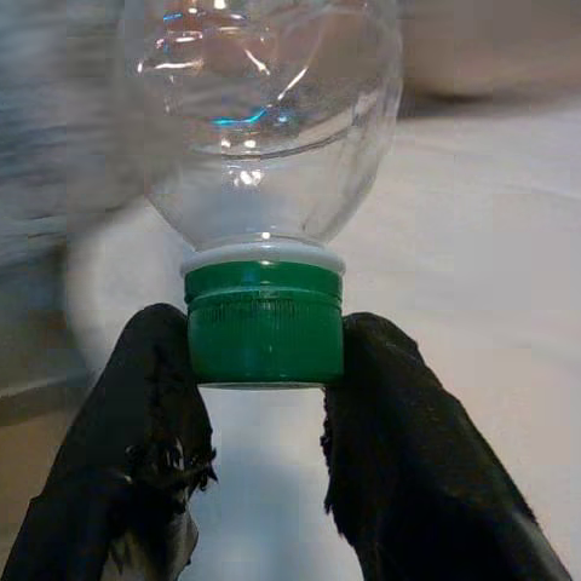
Input: What's the distance to the green cap from the camera position, in cm?
Output: The distance between the lens and the green cap is 7.7 cm.
Input: Let's figure out how wide the green cap is. I need it in cm.
Output: The width across the green cap works out to 2.5 cm.
